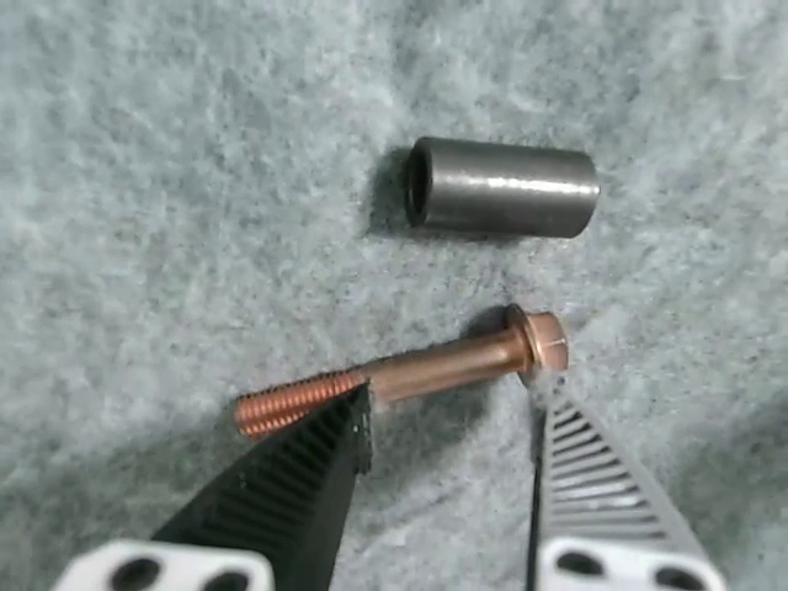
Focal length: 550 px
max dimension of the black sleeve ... 4cm.
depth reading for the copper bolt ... 12cm.
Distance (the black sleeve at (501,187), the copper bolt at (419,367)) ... 4cm.
